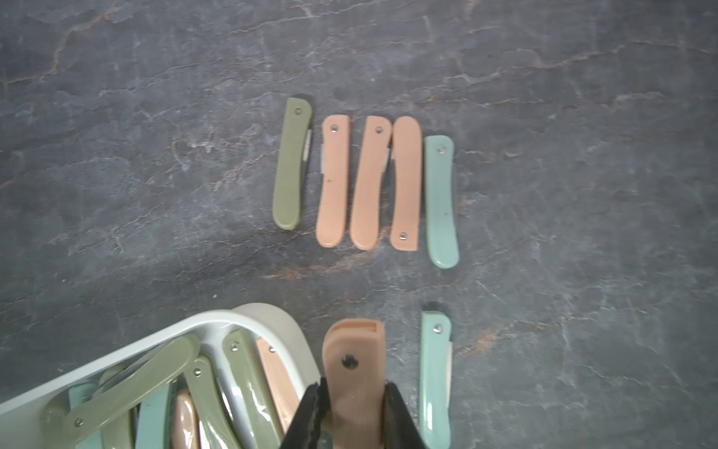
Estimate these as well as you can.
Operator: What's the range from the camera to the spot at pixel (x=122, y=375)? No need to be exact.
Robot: around 19 centimetres
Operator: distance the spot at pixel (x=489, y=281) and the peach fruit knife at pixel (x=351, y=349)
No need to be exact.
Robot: around 16 centimetres
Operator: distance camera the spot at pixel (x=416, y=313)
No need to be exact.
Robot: around 20 centimetres
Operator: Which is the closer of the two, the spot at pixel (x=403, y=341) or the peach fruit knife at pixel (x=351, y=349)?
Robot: the peach fruit knife at pixel (x=351, y=349)
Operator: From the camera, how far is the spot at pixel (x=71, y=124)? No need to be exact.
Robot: around 22 centimetres
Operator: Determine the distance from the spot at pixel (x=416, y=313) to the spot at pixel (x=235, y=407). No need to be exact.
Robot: around 16 centimetres
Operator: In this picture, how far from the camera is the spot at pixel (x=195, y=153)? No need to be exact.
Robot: around 22 centimetres
